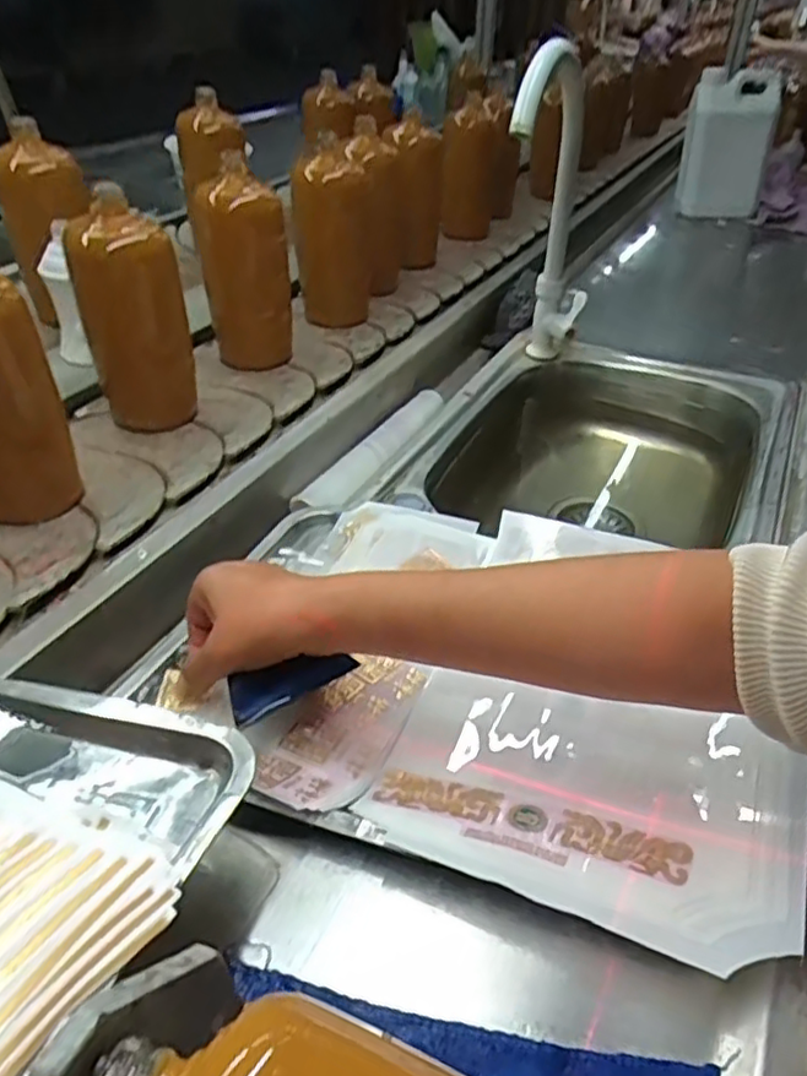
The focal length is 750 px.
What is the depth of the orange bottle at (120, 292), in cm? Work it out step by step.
Edges: (103, 181), (166, 432)
Real size ≈ 22.6 cm
Size in pixels = √((166 − 103)² + (432 − 181)²) = 259 px
Distance from the camera = focal length × real size / size in pixels = 750 × 22.6 / 259 = 65.4 cm
